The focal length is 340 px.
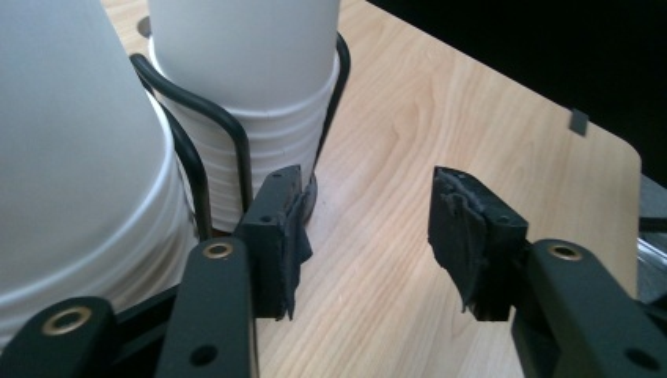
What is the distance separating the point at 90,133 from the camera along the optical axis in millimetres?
75

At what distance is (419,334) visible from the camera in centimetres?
23.2

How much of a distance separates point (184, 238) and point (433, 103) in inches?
12.63

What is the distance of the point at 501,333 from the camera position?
244mm

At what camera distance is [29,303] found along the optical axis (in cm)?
8.1

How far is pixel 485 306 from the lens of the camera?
0.264 feet

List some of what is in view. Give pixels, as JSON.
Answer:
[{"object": "wire holder", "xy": [241, 136]}]

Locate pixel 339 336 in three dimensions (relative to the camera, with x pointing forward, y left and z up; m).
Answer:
(0.220, -0.003, -0.095)

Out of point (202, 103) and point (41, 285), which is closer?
point (41, 285)

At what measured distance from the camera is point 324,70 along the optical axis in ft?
0.507

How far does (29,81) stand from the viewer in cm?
6.1

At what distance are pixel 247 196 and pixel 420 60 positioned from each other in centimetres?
33.1

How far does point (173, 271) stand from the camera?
0.403ft

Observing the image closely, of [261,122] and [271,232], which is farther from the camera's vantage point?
[261,122]

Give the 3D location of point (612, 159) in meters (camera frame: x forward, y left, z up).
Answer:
(0.391, -0.322, 0.034)

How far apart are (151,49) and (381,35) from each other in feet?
1.164

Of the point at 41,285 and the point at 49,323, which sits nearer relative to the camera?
the point at 49,323

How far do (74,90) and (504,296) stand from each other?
0.341 ft
